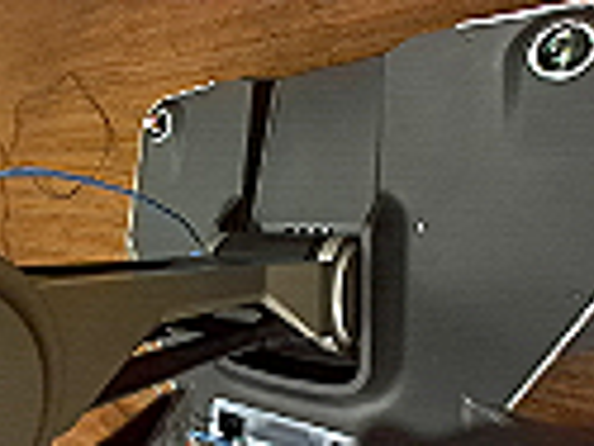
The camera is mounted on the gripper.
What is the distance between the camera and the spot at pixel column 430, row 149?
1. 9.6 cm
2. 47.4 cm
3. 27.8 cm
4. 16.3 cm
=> 2
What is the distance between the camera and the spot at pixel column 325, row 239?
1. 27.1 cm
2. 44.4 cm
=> 2
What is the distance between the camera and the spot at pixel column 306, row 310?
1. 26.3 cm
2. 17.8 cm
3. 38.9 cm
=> 3
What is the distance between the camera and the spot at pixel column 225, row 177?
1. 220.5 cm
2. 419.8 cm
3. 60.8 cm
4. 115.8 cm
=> 3
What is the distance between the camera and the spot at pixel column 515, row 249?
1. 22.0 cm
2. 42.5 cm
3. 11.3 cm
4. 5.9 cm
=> 2
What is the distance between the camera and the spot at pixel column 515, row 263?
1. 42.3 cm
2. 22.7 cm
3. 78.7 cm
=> 1
